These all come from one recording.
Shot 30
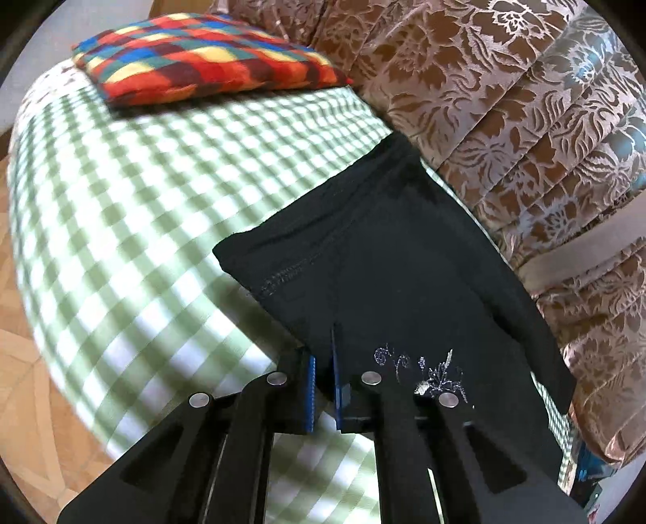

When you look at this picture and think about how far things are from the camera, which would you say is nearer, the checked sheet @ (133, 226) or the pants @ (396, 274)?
The checked sheet
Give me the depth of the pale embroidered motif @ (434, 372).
15.0 cm
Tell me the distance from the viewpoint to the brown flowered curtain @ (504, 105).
26.7 cm
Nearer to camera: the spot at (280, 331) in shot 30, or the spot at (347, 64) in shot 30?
The spot at (280, 331) in shot 30
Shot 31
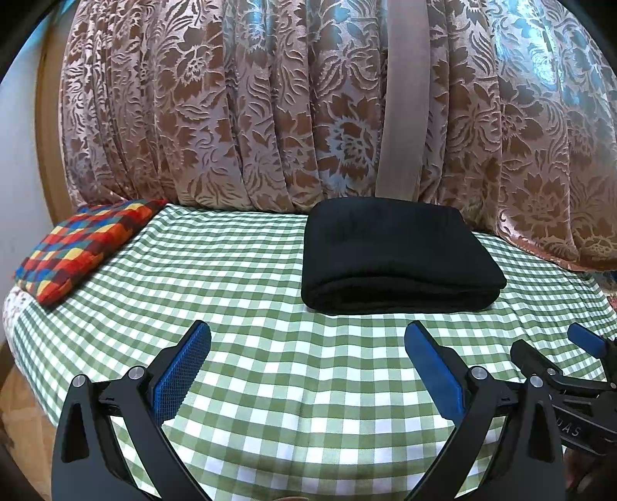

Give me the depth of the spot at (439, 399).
6.7 cm
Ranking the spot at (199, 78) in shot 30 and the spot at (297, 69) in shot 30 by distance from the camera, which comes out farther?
The spot at (297, 69) in shot 30
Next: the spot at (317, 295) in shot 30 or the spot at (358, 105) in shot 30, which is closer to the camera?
The spot at (317, 295) in shot 30
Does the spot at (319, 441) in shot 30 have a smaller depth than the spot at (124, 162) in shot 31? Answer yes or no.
Yes
